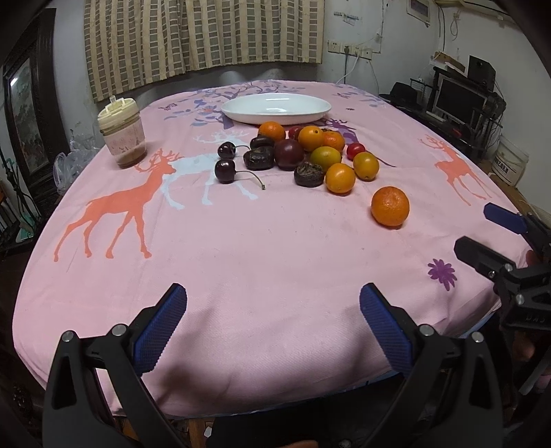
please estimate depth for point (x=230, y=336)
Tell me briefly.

The camera's distance to point (x=230, y=336) comes out to 12.6 cm.

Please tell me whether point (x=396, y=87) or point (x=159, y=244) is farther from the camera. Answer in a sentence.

From the camera's viewpoint, the farther of point (x=396, y=87) and point (x=159, y=244) is point (x=396, y=87).

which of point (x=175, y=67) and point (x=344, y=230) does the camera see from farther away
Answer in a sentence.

Looking at point (x=175, y=67) and point (x=344, y=230), the one further back is point (x=175, y=67).

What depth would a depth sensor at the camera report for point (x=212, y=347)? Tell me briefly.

The distance from the camera to point (x=212, y=347) is 12.0 cm.

